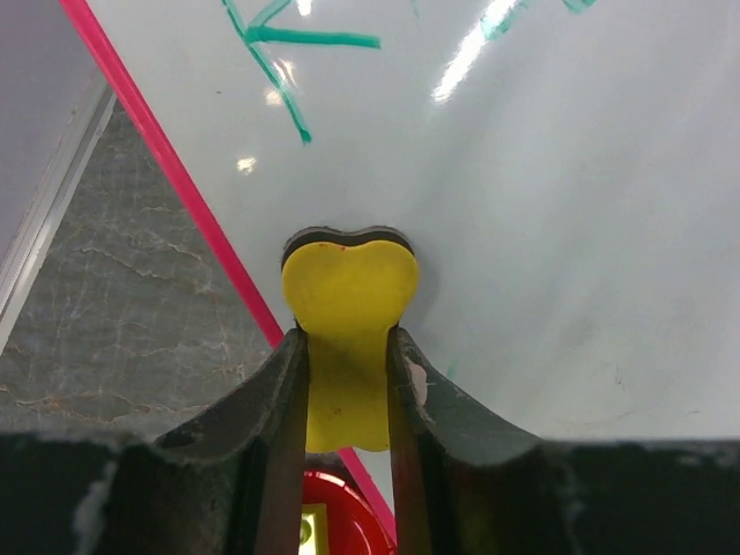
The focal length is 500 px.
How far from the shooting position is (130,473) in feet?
0.11

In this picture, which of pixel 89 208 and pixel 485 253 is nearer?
pixel 485 253

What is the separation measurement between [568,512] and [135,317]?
0.32m

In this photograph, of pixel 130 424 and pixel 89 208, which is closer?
pixel 130 424

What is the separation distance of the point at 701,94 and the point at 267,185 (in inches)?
5.00

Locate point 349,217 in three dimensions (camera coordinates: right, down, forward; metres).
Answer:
(-0.006, -0.017, 0.144)

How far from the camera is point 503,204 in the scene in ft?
0.49

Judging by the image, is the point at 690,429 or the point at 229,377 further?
the point at 229,377

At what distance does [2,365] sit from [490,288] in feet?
1.07

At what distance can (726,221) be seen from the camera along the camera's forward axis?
0.16m

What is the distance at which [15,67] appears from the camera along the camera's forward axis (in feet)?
1.12

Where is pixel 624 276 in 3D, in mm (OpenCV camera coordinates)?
(83, 0, 165)

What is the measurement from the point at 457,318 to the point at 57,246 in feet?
0.95

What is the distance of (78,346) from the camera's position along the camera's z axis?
0.31 meters

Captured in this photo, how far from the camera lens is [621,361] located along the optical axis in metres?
0.18

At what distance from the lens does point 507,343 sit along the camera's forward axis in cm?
17.1

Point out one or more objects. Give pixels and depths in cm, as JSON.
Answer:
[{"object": "green writing", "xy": [319, 39], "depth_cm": 12.4}, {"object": "yellow eraser", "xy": [349, 282], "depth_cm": 13.5}]

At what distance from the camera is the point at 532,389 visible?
181 millimetres
